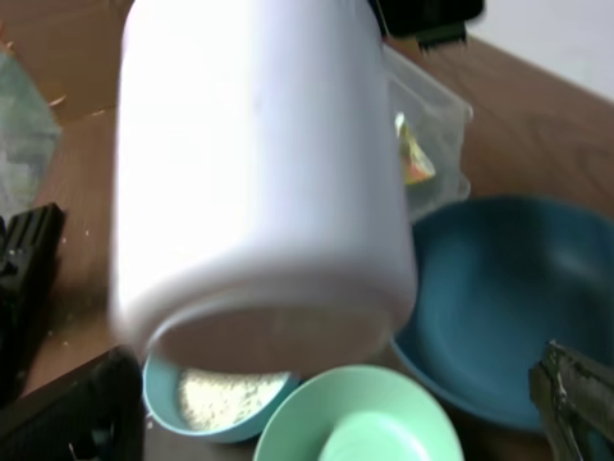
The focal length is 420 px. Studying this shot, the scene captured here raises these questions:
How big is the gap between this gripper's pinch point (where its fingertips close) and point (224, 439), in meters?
0.232

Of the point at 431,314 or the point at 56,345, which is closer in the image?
the point at 431,314

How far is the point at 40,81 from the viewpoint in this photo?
87.3 cm

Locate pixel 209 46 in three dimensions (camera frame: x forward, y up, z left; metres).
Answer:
(0.080, 0.035, 0.019)

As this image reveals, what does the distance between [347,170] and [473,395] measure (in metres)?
0.269

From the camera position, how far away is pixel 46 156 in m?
0.963

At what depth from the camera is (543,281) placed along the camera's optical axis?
337 mm

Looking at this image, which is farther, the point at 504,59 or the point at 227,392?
the point at 504,59

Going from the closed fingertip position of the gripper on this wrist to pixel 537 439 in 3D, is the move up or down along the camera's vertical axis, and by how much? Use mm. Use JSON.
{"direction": "down", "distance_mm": 101}

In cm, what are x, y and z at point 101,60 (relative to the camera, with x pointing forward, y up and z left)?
(86.4, 34.6, 41.7)

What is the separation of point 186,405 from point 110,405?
0.906ft

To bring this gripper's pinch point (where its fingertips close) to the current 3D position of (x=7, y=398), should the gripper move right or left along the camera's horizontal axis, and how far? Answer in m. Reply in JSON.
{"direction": "left", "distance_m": 0.278}

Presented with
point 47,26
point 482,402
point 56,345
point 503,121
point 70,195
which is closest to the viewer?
point 482,402

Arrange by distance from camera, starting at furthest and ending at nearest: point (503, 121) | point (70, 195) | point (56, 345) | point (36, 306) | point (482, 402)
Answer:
point (70, 195) > point (503, 121) > point (36, 306) > point (56, 345) > point (482, 402)

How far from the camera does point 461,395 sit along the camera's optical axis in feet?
0.930

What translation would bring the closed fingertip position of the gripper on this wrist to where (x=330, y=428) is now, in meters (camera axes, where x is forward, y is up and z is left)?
(0.190, -0.101, -0.012)

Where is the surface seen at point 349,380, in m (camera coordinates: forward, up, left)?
(0.270, -0.098, -0.028)

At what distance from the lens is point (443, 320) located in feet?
1.100

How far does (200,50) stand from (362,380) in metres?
0.236

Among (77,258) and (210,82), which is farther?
(77,258)

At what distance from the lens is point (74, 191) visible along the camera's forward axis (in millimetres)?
669

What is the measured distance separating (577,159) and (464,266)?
21.3cm

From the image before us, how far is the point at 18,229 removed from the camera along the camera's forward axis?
57.5 cm

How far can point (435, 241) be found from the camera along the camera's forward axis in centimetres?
36.6

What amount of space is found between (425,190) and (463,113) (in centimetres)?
9.6

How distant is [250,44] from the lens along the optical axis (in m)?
0.079

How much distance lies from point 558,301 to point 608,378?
0.955ft
